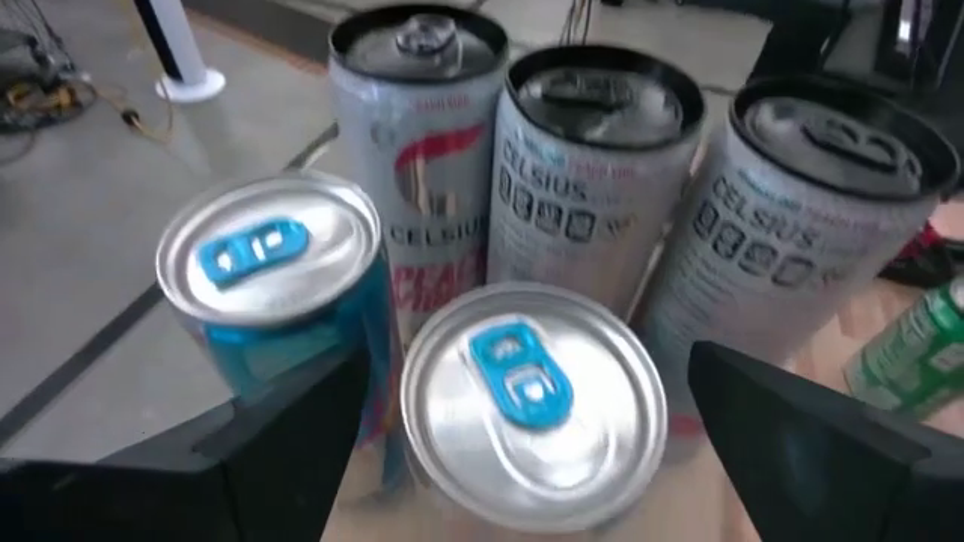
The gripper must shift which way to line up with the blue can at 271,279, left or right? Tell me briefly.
For alignment with the blue can at 271,279, the direction of travel is left.

